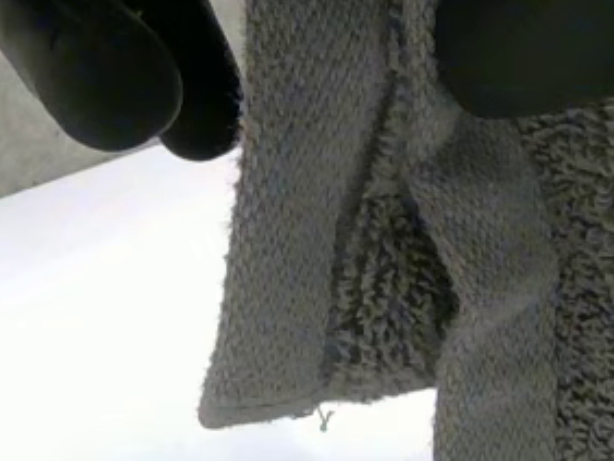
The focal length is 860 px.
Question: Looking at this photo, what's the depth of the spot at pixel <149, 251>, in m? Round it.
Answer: 0.49 meters

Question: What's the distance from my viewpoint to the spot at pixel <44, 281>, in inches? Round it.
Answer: 19 inches

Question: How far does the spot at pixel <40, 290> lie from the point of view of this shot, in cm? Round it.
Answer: 48 centimeters

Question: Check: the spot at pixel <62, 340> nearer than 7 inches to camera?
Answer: No

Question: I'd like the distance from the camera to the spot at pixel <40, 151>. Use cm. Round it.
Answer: 66 centimeters

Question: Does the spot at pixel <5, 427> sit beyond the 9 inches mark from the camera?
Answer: Yes

